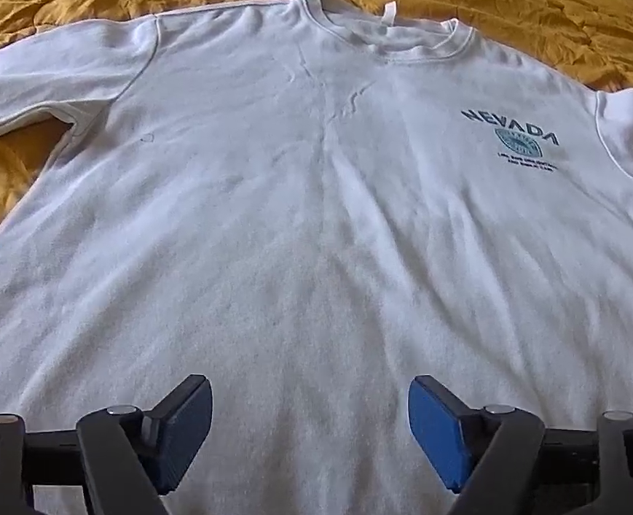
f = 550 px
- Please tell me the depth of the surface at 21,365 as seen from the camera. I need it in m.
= 0.222
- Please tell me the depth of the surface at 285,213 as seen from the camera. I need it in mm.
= 315
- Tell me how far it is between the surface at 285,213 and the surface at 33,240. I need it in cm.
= 14.5
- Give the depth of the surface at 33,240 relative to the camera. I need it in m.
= 0.272
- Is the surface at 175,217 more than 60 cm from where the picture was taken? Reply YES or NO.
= NO.
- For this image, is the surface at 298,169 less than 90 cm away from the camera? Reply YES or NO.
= YES.
